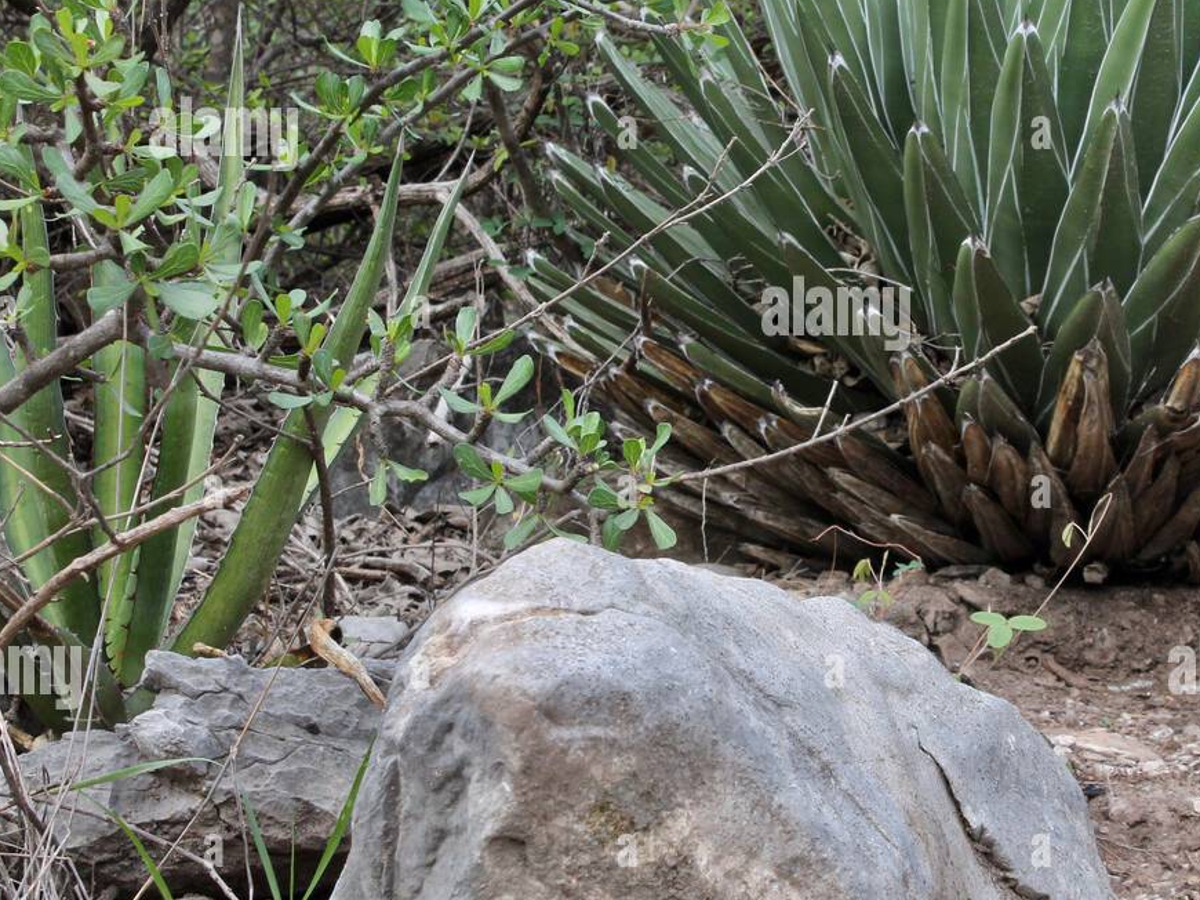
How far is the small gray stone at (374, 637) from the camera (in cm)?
315.8
